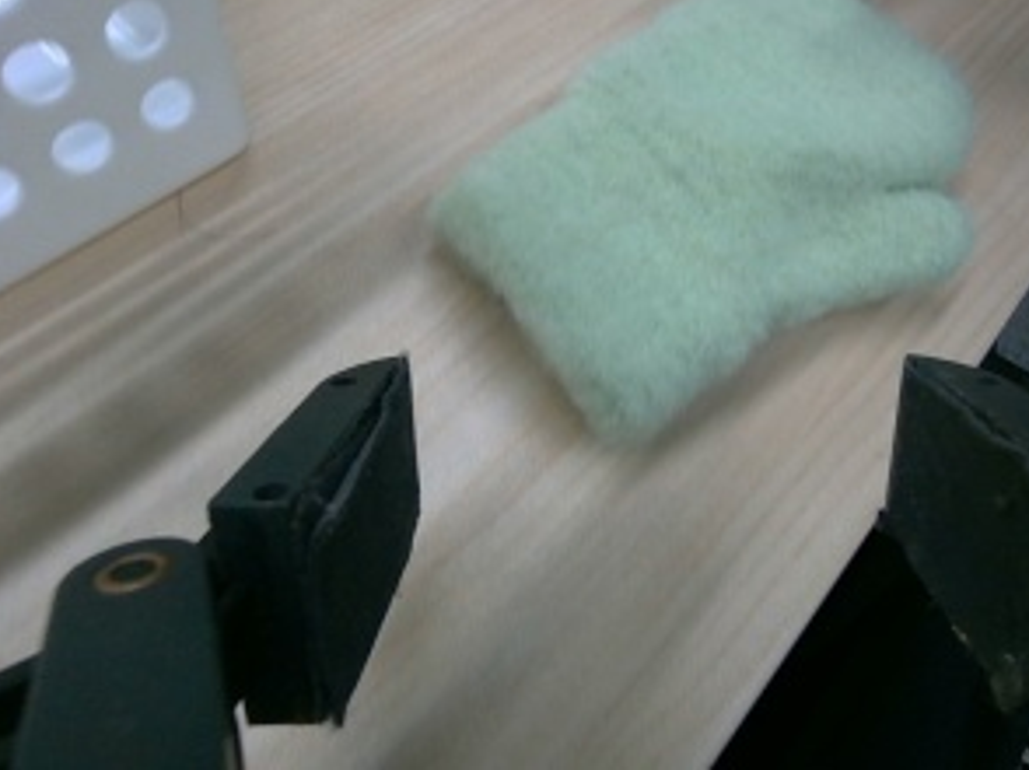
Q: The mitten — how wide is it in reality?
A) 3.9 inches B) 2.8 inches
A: B)
